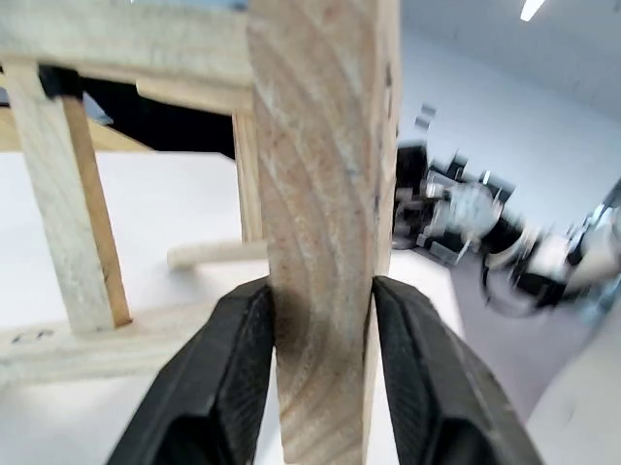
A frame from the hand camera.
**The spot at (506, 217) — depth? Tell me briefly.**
372 mm from the camera.

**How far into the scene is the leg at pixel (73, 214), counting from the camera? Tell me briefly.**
The leg at pixel (73, 214) sits about 115 mm away.

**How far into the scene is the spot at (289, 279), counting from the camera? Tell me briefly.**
83 mm from the camera.

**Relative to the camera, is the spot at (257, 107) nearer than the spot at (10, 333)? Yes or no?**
yes

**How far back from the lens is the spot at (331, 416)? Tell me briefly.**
98 mm.

